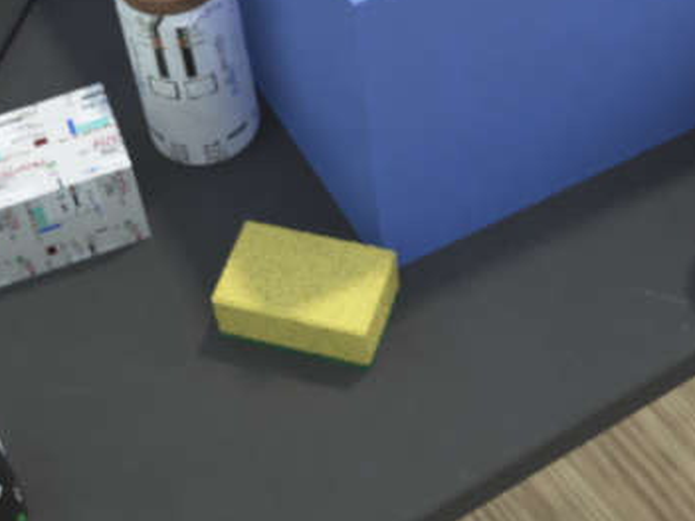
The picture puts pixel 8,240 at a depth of 99.7 centimeters.
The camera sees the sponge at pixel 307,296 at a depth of 95.6 centimeters.
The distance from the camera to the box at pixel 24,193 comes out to 97.8 centimeters.
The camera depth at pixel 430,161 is 95.1 centimeters.
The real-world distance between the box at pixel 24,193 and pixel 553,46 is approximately 30.6 centimeters.
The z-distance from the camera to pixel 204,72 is 99.9 centimeters.
